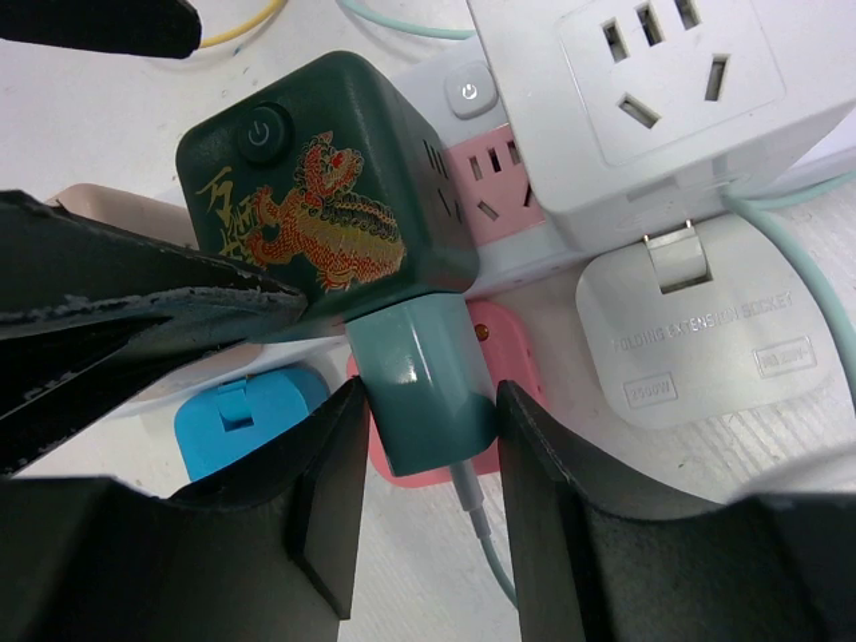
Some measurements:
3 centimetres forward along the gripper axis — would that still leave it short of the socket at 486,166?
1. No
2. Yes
2
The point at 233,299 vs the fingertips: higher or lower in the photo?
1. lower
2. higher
2
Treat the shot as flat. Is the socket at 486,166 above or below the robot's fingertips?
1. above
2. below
1
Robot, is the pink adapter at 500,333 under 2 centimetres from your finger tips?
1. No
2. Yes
1
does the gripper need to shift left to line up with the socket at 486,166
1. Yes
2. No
2
